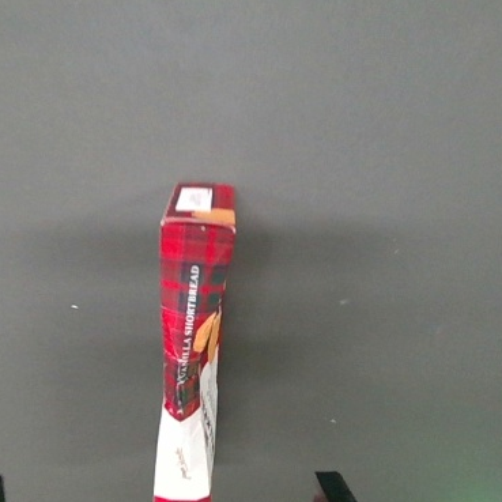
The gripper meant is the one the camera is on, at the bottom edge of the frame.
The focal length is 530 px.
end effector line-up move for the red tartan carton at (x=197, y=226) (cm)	1 right, 8 up
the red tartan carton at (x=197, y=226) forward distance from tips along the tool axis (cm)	15
